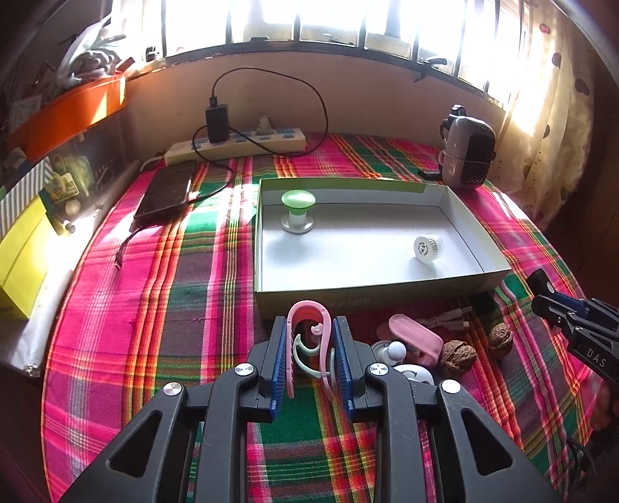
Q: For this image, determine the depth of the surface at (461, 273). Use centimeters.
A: The surface at (461, 273) sits about 21.1 centimetres away.
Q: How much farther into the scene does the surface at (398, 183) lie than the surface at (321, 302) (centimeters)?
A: Roughly 9.9 centimetres farther from the camera.
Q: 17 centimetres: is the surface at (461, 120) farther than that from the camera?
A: yes
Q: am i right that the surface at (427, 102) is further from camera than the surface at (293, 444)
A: yes
